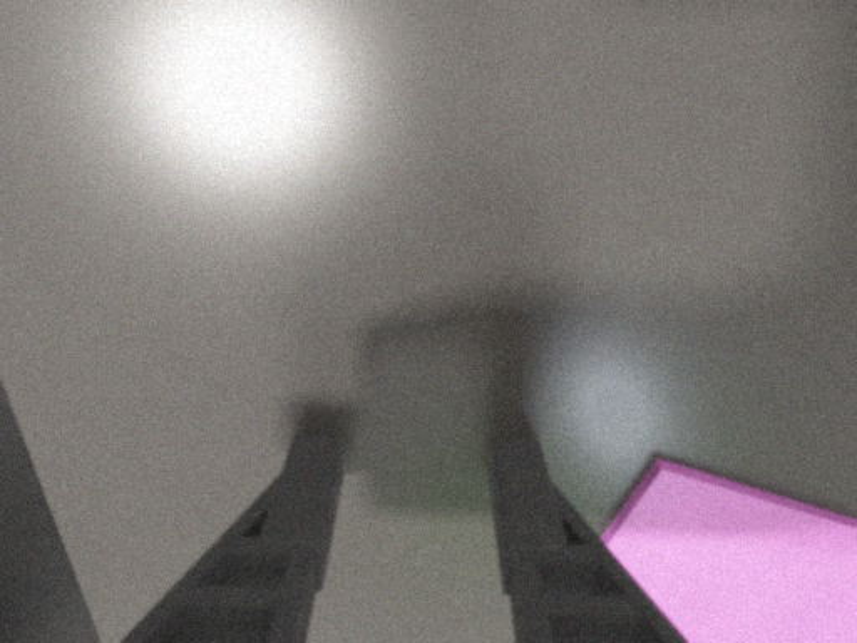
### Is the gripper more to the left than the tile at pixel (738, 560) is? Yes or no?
yes

